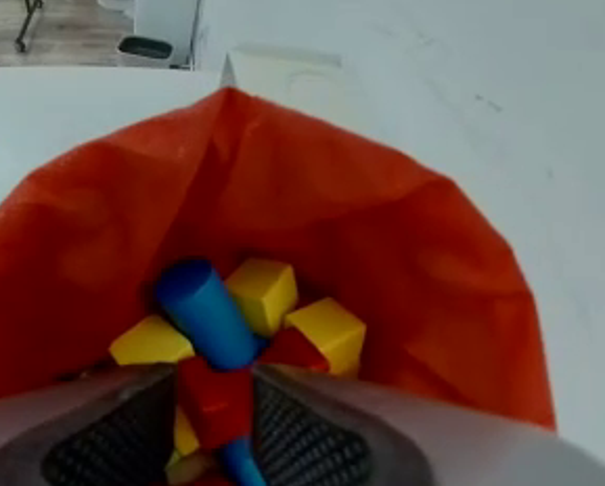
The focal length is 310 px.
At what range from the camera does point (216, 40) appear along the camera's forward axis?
88.9 cm

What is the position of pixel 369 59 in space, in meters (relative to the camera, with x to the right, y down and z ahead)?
(0.078, -0.188, 0.307)

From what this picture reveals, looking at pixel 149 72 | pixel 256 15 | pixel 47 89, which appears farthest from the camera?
pixel 256 15

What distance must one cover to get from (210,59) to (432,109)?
99.5cm

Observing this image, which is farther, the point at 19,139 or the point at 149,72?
the point at 149,72

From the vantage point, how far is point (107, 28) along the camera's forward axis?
4.223 feet

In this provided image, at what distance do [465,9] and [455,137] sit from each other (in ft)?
0.325

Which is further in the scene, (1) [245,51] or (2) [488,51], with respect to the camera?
(1) [245,51]

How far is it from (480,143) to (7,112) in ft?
1.412

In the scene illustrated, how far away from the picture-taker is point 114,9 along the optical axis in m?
1.366

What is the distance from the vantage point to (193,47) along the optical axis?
4.137 feet

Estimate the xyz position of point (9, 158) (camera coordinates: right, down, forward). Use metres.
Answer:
(-0.265, -0.075, 0.201)

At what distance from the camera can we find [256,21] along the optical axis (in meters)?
0.581

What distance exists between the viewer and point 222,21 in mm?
818

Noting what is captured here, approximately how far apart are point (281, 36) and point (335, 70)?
24.3cm

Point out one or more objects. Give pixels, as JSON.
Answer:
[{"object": "red block", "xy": [214, 403]}, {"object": "red container", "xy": [419, 244]}]

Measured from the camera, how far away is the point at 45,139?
0.224 m

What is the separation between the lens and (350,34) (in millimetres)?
326
